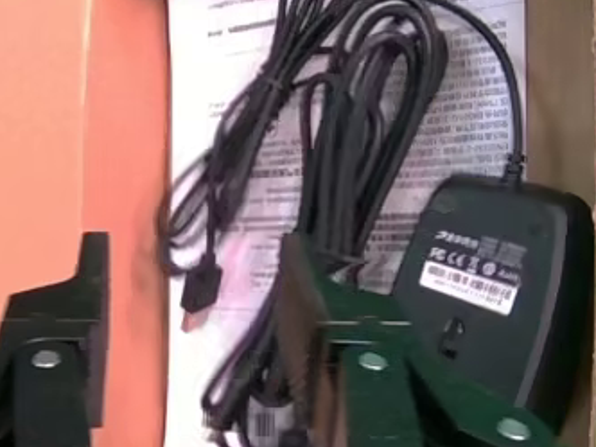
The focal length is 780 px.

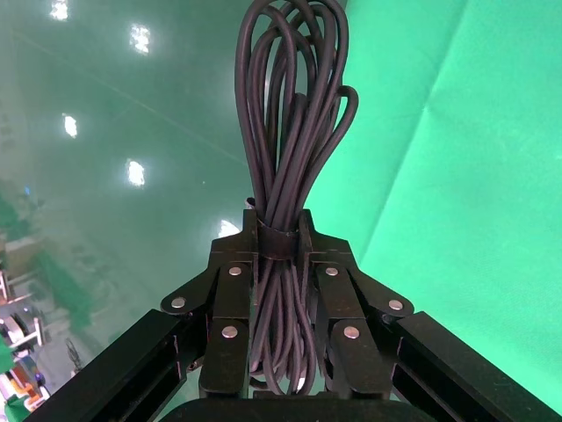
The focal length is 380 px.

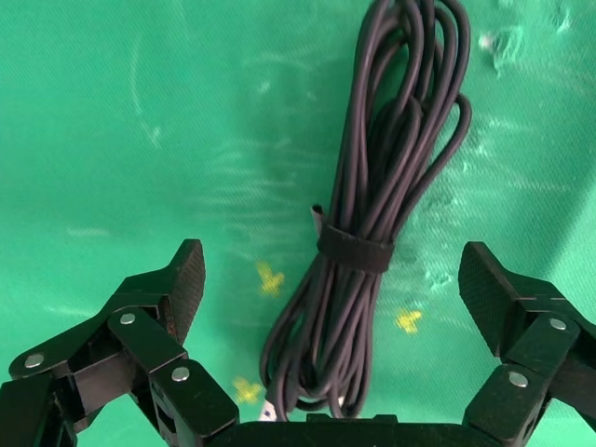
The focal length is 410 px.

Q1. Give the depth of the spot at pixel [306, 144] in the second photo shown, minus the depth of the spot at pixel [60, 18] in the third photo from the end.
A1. -15.2 cm

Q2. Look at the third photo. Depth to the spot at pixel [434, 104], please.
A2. About 14.4 cm

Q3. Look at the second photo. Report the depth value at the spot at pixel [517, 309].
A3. About 34.2 cm

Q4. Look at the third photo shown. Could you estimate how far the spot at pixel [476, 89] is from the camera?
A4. About 15.2 cm

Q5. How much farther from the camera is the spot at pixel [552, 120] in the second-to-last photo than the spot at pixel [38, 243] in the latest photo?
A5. 9.3 cm

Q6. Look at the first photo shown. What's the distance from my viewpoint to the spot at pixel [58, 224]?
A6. About 29.4 cm

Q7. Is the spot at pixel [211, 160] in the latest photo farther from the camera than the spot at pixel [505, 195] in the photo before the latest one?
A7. No

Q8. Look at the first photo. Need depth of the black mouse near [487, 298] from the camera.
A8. About 23.3 cm

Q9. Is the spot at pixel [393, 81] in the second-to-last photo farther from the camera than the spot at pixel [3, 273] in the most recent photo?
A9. Yes

